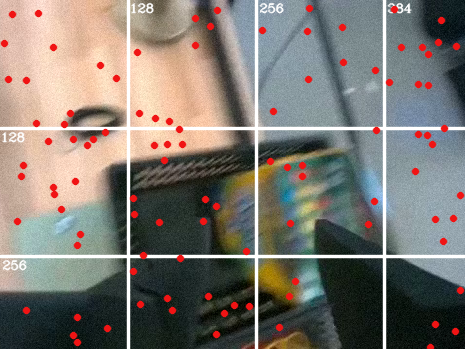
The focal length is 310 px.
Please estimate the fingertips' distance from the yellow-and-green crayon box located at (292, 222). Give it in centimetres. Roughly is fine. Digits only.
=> 5
